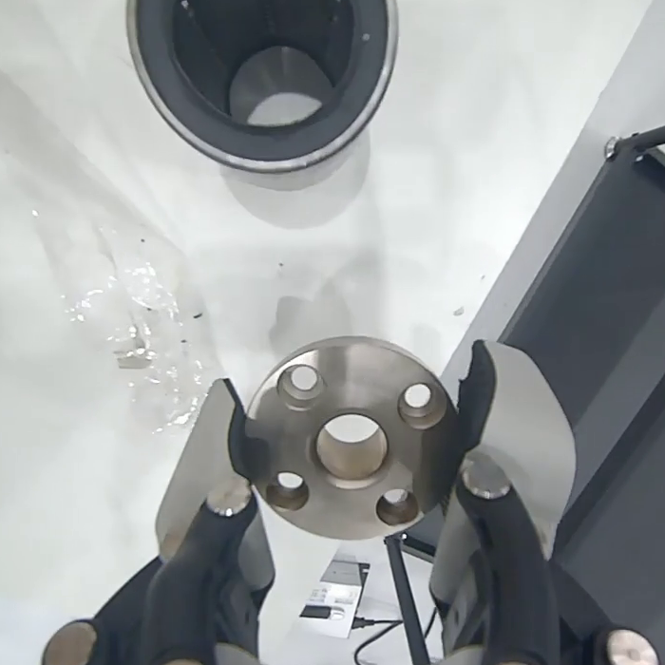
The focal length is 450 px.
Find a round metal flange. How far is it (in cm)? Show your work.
Pixel: (350, 449)
Edges: (351, 337), (351, 539)
Apparent span = 539 - 337 = 202 px
True span: about 5.0 cm
Depth = focal length * true span / apparent span = 450 * 5.0 / 202 = 11.1 cm
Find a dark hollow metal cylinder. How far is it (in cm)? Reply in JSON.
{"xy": [262, 32], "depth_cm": 12.7}
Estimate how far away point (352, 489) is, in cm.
11.1
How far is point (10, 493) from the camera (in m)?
0.19
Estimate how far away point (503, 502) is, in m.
0.08
